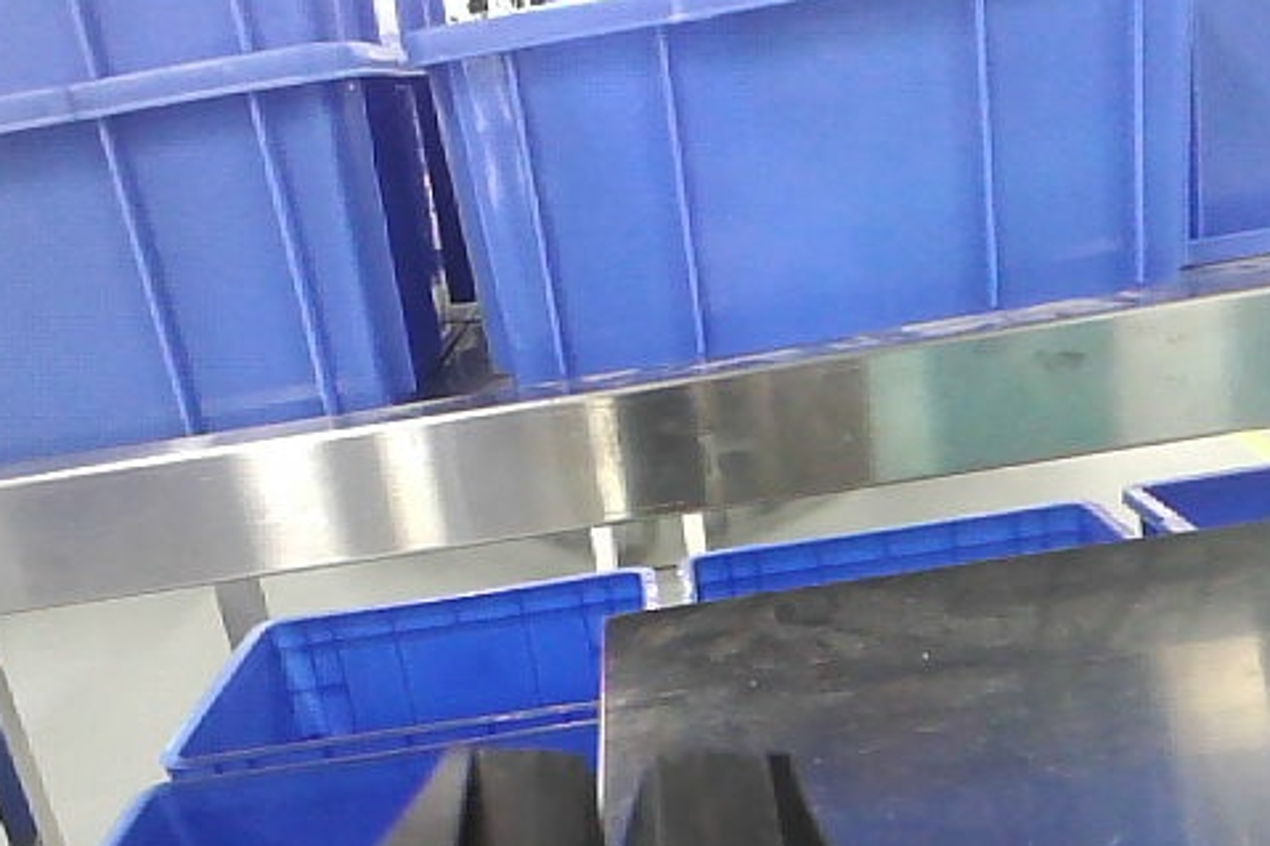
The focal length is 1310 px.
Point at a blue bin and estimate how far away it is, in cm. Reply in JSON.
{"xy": [778, 157], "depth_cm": 58.2}
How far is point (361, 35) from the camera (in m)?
0.644
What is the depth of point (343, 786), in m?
1.073
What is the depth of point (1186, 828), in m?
0.382
